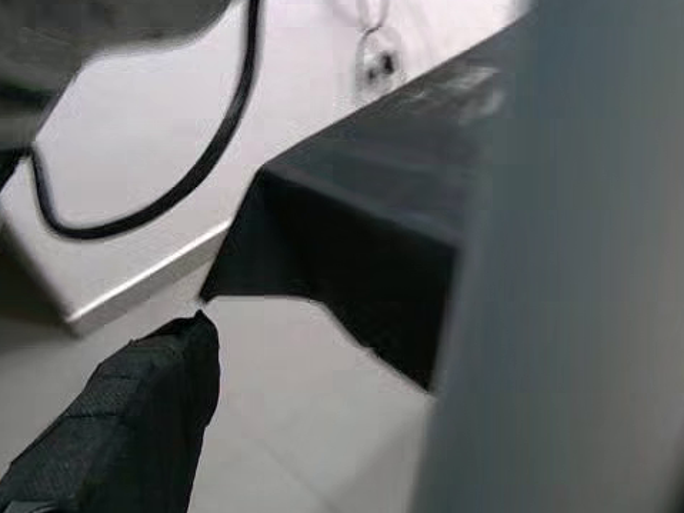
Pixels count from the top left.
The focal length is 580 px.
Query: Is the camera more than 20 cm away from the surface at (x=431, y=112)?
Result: yes
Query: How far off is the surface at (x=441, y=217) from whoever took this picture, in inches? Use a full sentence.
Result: From the viewpoint of this photo, the surface at (x=441, y=217) is 14.3 in away.
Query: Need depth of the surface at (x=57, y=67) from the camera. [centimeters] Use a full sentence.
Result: The depth of the surface at (x=57, y=67) is 17.4 cm.
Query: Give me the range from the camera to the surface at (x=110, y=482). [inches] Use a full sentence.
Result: The range from the camera to the surface at (x=110, y=482) is 2.5 in.
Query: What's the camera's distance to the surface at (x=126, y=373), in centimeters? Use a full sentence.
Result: In camera coordinates, the surface at (x=126, y=373) has a depth of 7.8 cm.
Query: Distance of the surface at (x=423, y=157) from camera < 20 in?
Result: yes
